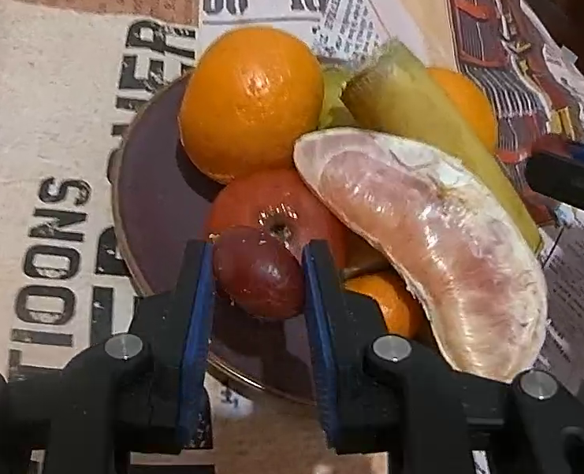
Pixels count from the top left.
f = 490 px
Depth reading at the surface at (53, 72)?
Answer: Around 0.217 metres.
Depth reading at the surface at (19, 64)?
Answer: Around 0.211 metres.
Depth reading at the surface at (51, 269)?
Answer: Around 0.167 metres.
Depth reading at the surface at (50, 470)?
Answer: Around 0.054 metres.
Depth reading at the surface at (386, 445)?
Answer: Around 0.075 metres.
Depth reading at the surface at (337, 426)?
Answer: Around 0.074 metres.
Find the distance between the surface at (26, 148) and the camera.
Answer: Estimated at 0.192 metres.
